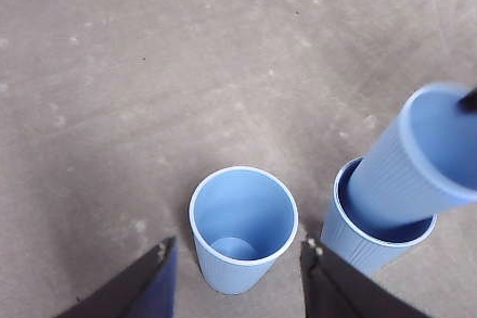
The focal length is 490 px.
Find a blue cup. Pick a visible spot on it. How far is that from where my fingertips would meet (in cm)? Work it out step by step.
Where the fingertips would meet: at (244, 271), depth ≈ 12.3 cm
Blue cup: at (440, 157), depth ≈ 38.0 cm
Forward = object depth - fingertip depth = 38.0 - 12.3 = 25.7 cm
Right of the fingertips ≈ 15.3 cm
Down from the fingertips ≈ -2.6 cm
Straight-line distance = sqrt(forward^2 + right^2 + down^2) = sqrt(25.7^2 + 15.3^2 + (-2.6)^2) = 30.0 cm
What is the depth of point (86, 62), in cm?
58.7
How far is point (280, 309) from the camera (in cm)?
44.5
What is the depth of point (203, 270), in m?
0.428
